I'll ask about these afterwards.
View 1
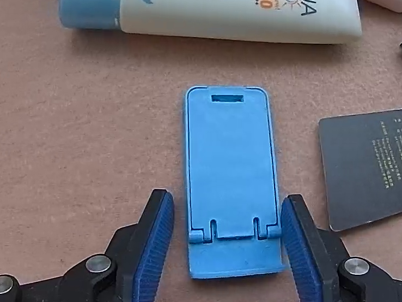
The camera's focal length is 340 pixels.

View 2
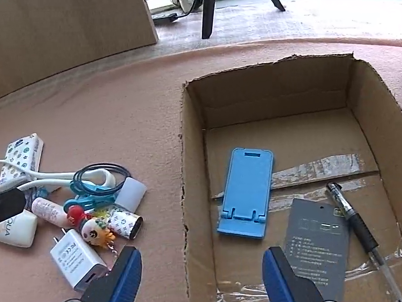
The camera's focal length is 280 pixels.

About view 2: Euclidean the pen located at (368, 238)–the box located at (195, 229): 13 cm
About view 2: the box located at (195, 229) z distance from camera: 18 cm
